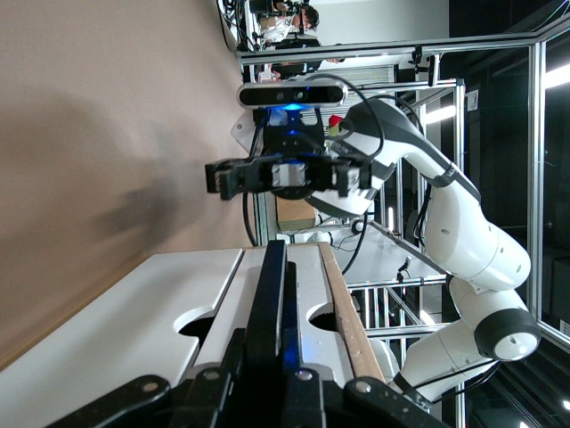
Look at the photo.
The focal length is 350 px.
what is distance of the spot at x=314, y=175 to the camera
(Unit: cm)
37.9 cm or so.

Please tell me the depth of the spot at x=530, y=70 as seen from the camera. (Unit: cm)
Looks like 137.3 cm.

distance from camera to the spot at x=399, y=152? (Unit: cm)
That's 50.4 cm.

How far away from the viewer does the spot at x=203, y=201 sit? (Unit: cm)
It's 66.6 cm away.

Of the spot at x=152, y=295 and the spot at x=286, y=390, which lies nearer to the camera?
The spot at x=286, y=390.

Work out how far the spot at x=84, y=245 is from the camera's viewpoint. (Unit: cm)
It's 28.1 cm away.

